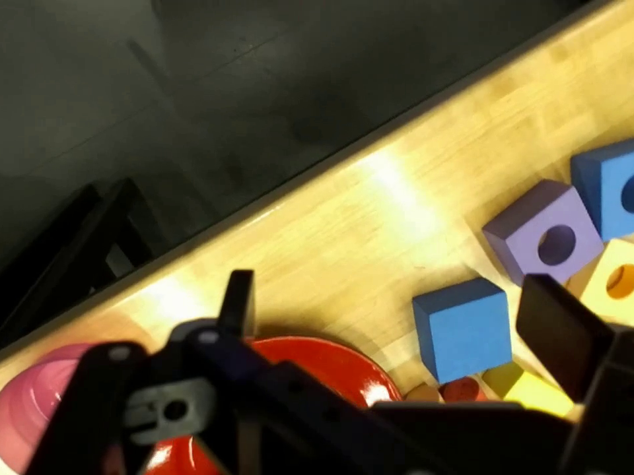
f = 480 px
In this photo, does the plate located at x=319, y=359 lie less than 0.94 m from the point the shot was taken from? Write 1 for yes and 0 for no.
Answer: 1
which one closer to camera, the spot at pixel x=41, y=157 or the blue block located at x=467, y=334?
Answer: the blue block located at x=467, y=334
Which would the camera see as farther away: the spot at pixel x=57, y=139 or the spot at pixel x=607, y=315?
Answer: the spot at pixel x=57, y=139
Measured from the camera, is the spot at pixel x=99, y=149 farther than the spot at pixel x=80, y=348? Write 1 for yes and 0 for no.
Answer: 1
The spot at pixel x=405, y=20 is how far from the camera? Use metres.
Answer: 1.397 m
depth from camera for the spot at pixel x=226, y=242
Use metres.
Answer: 0.422 m
